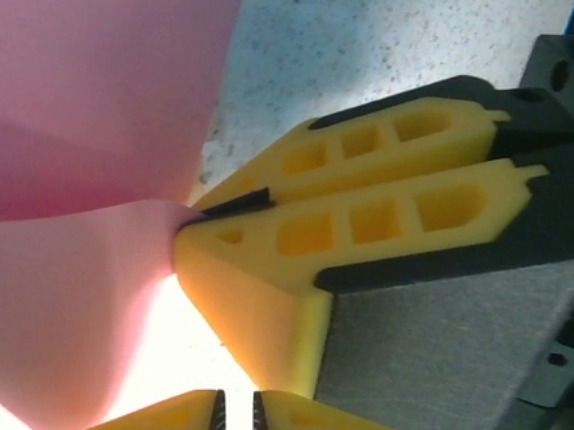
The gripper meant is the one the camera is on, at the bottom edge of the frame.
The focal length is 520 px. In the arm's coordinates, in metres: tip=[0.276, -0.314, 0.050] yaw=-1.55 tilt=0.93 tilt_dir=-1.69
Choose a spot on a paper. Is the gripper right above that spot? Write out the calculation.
Paper: at (6, 103)
Spot straight below the gripper: (113, 333)
Gap right in the image ≈ -0.008 m
Gap up in the image ≈ 0.051 m
Image right, in the arm's axes = (cos(yaw), sin(yaw)) = (cos(-1.55), sin(-1.55)) = (0.021, -1.000)
Image up, in the arm's axes = (-sin(yaw), cos(yaw)) = (1.000, 0.021)
Move = gap right × image right + gap up × image up = -0.008 × (0.021, -1.000) + 0.051 × (1.000, 0.021) = (0.051, 0.009) m
Goal = tip + move = (0.276, -0.314) + (0.051, 0.009) = (0.327, -0.305) m
Distance to move = √(0.051² + 0.009²) = 0.052 m
Lined up (within 0.02 m)? 0.052 ≥ 0.02, so no
